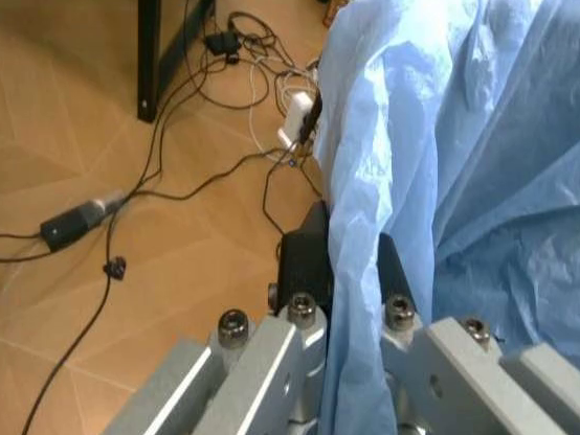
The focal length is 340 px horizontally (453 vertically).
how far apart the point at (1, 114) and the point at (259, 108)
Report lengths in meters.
0.843 m.
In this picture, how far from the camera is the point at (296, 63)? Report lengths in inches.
68.6 in.
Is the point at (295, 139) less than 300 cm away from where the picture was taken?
Yes.
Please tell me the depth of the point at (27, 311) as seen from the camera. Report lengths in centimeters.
79.3 cm.
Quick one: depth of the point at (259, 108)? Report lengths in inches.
56.9 in.
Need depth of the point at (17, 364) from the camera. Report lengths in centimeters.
73.8 cm.
